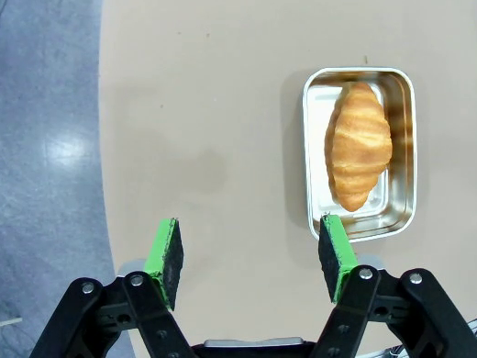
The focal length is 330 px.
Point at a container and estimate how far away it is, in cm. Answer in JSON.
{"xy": [386, 213], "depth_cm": 39.1}
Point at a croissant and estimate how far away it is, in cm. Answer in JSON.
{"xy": [358, 142], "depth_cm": 34.5}
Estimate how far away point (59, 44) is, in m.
1.11
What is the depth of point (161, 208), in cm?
36.8
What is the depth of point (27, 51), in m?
1.09
